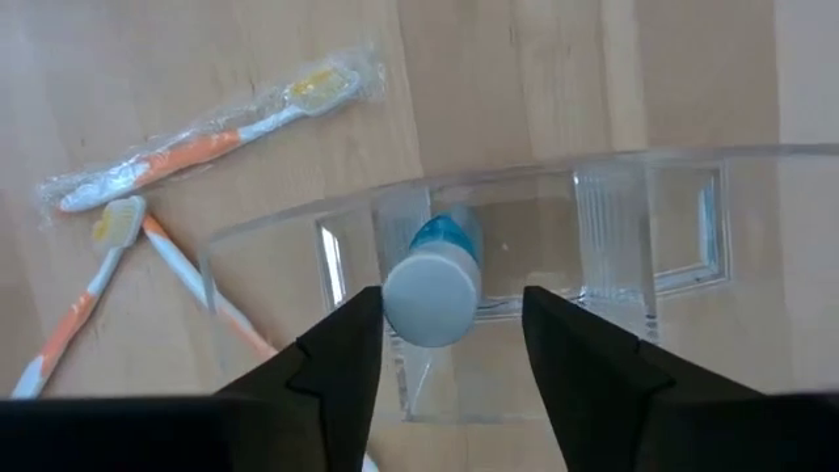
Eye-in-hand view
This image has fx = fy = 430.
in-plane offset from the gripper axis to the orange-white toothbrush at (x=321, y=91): left 5.3 centimetres, then up 4.8 centimetres
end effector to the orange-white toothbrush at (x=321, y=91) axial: 10.2 centimetres
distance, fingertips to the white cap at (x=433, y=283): 1.6 centimetres
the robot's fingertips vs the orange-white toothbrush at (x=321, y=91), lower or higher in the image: lower
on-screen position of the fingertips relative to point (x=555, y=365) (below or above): above
